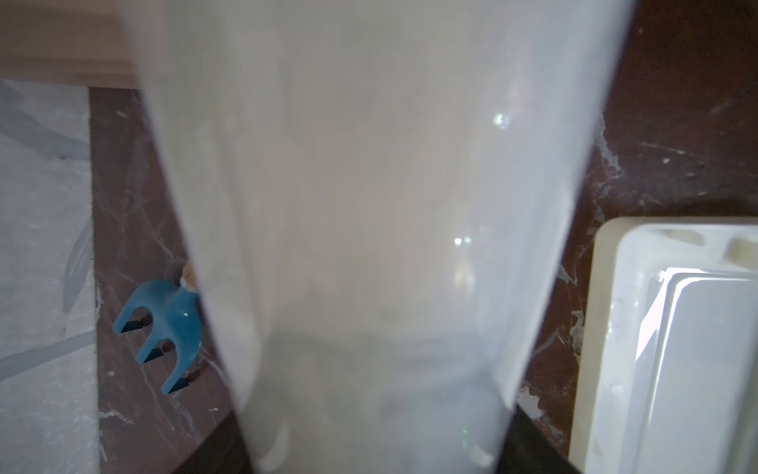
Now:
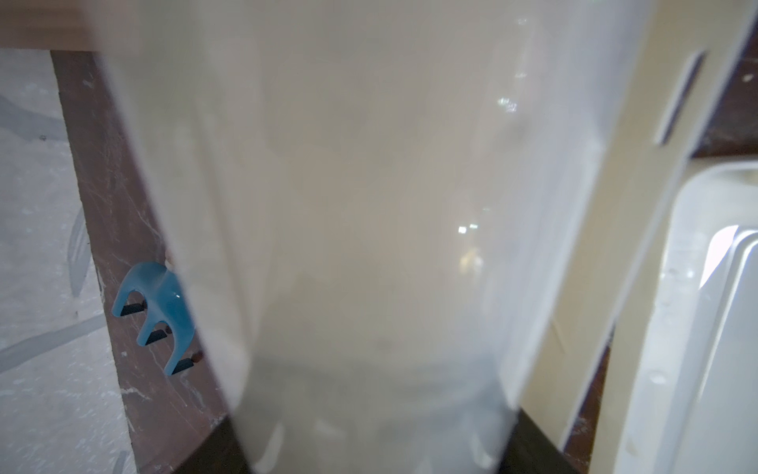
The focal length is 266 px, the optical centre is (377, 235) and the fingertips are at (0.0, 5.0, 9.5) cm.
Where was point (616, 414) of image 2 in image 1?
[585, 422]
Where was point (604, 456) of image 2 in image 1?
[578, 459]
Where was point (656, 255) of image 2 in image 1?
[607, 287]
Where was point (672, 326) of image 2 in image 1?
[624, 346]
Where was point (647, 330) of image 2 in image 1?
[603, 348]
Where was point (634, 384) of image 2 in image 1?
[596, 394]
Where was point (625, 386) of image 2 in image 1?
[590, 397]
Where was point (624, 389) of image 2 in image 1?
[590, 400]
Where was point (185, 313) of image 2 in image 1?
[192, 329]
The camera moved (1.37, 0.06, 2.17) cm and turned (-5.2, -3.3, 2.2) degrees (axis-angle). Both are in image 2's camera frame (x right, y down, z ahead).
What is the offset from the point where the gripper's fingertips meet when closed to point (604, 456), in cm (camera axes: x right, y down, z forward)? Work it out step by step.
Same point in image 1: (578, 459)
Lens distortion: small
Without the rotation = (578, 459) rotated by (5.2, 3.3, -2.2) degrees = (596, 422)
Shift in y = 422 - 456 = -34 px
Pixels from centre = 422 - 235 = 187 px
Depth = (focal length * move down - pixels from centre * move ahead) / shift = (266 * 0.06 - 187 * 2.17) / (-34) = (15.96 - 405.79) / (-34) = -389.83 / (-34) = 11.5 cm
Right of the camera ~ 9.9 cm
Down from the camera ~ 9.0 cm
Offset = (right, down, depth) - fingertips = (9.9, 9.0, 11.5) - (0.0, 5.0, 9.5) = (9.9, 4.0, 2.0) cm
Would closing now pinch that exact spot? no
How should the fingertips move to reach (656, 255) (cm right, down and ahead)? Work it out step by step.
Same point in image 1: (607, 287)
Lens distortion: small
Without the rotation = (607, 287) rotated by (5.2, 3.3, -2.2) degrees = (634, 255)
Shift in x = 634 - 656 = -22 px
Pixels from centre = 634 - 377 = 257 px
Depth = (focal length * move right - pixels from centre * move ahead) / shift = (266 * 1.37 - 257 * 2.17) / (-22) = (364.42 - 557.69) / (-22) = -193.27 / (-22) = 8.8 cm
Right of the camera = (x - centre x) * depth / focal length = (656 - 377) * 8.8 / 266 = 9.2 cm
Down from the camera = (y - centre y) * depth / focal length = (255 - 235) * 8.8 / 266 = 0.7 cm
Offset = (right, down, depth) - fingertips = (9.2, 0.7, 8.8) - (0.0, 5.0, 9.5) = (9.2, -4.3, -0.7) cm
Would closing now pinch that exact spot? no
